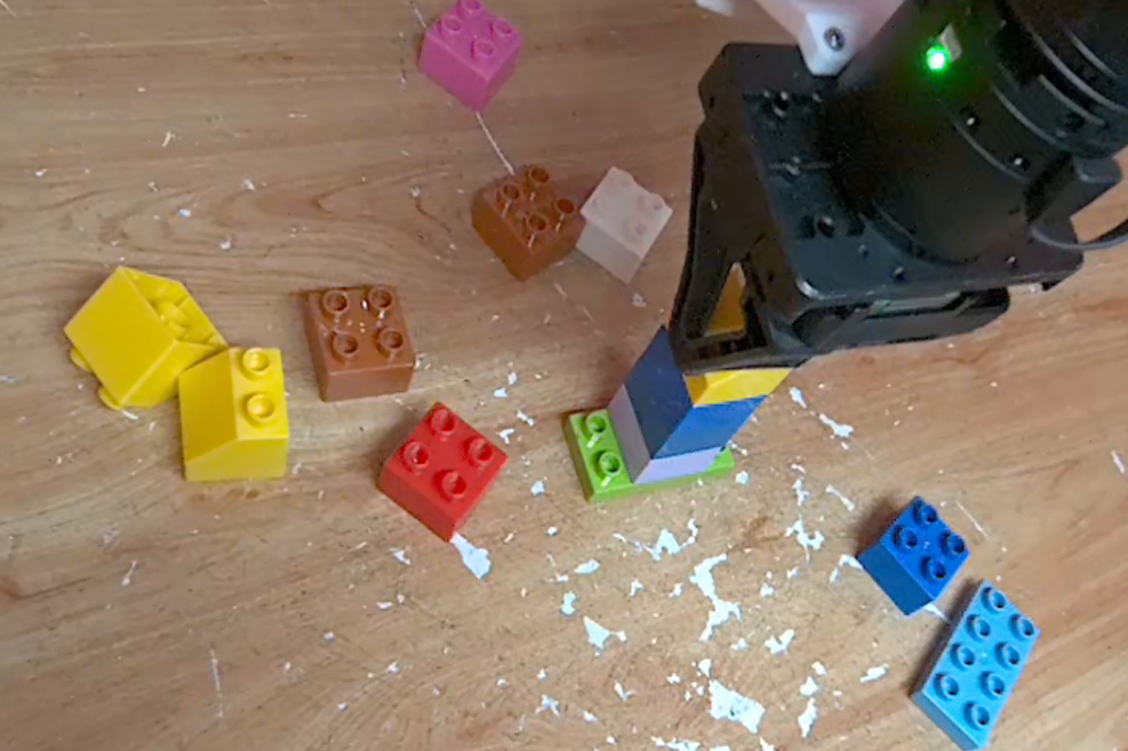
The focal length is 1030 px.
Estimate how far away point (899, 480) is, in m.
0.450
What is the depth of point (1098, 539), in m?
0.479
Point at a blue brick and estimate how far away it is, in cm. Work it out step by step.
Pixel: (986, 655)
Endpoints: (943, 728), (1016, 609)
Span in pixels = √((1016 - 943)² + (728 - 609)²) = 140 px
Real span ≈ 5.9 cm
Depth = focal length × real span / span in pixels = 1030 × 5.9 / 140 = 43.4 cm
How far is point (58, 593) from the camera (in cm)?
31.6
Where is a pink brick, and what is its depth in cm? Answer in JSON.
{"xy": [467, 45], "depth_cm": 43.3}
